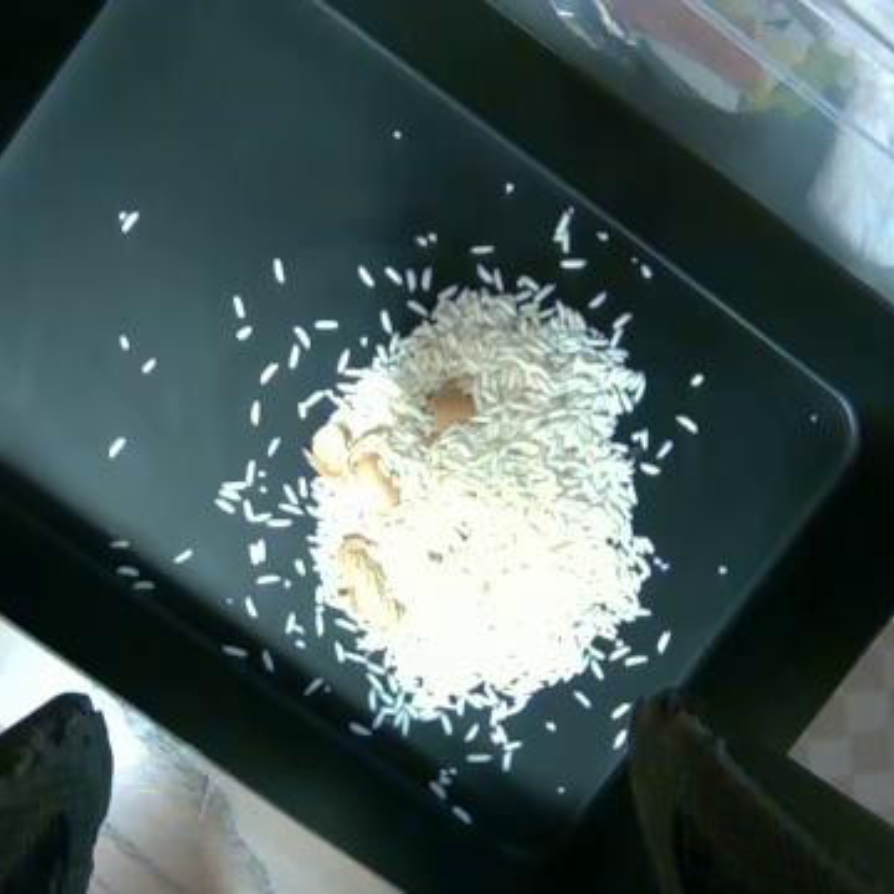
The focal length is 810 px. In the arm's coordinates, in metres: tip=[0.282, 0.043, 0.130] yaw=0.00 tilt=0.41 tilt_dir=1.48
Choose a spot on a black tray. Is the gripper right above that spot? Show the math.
Black tray: pixel (227, 108)
Spot straight below the gripper: (342, 546)
Error right in the picture ≈ -0.033 m
Error up in the picture ≈ 0.122 m
Picture right, in the arm's axes = (cos(yaw), sin(yaw)) = (cos(0.00), sin(0.00)) = (1.000, 0.000)
Picture up, in the arm's axes = (-sin(yaw), cos(yaw)) = (0.000, 1.000)
Move = error right × picture right + error up × picture up = -0.033 × (1.000, 0.000) + 0.122 × (0.000, 1.000) = (-0.033, 0.122) m
New position = tip + move = (0.282, 0.043) + (-0.033, 0.122) = (0.249, 0.165) m
Length of the move = √((-0.033)² + 0.122²) = 0.126 m
Lined up (within 0.02 m)? 0.126 ≥ 0.02, so no
